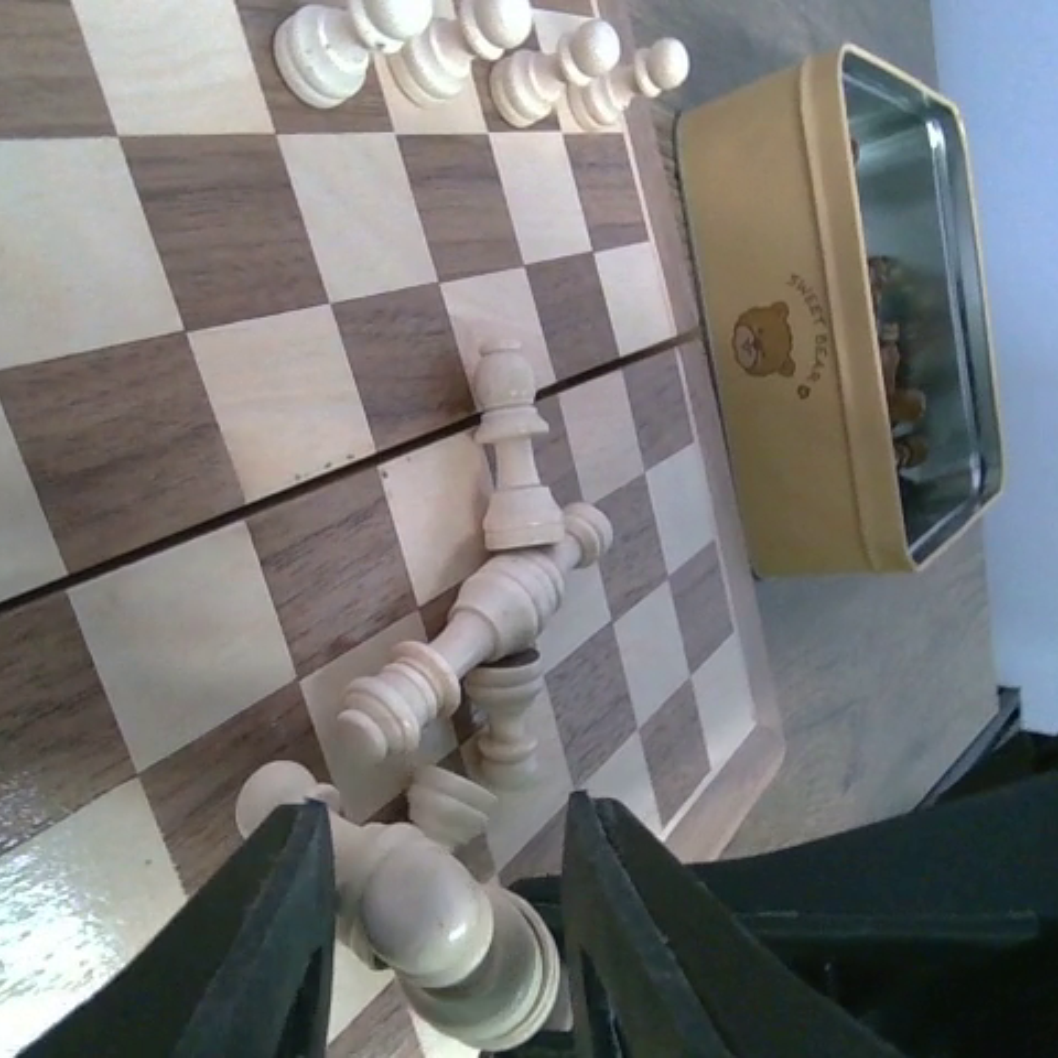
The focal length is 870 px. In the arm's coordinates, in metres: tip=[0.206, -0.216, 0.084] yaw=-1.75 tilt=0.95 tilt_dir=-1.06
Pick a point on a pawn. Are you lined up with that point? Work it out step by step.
Pawn: at (527, 78)
Where the gripper would land if lowered vertically: (201, 796)
Offset right in the image ≈ 0.070 m
Offset up in the image ≈ 0.146 m
Image right, in the arm's axes = (cos(yaw), sin(yaw)) = (cos(-1.75), sin(-1.75)) = (-0.178, -0.984)
Image up, in the arm's axes = (-sin(yaw), cos(yaw)) = (0.984, -0.178)
Move = offset right * image right + offset up * image up = 0.070 * (-0.178, -0.984) + 0.146 * (0.984, -0.178) = (0.131, -0.095) m
Goal = tip + move = (0.206, -0.216) + (0.131, -0.095) = (0.337, -0.311) m
Length of the move = sqrt(0.131^2 + (-0.095)^2) = 0.162 m
Lined up (within 0.02 m)? 0.162 >= 0.02, so no
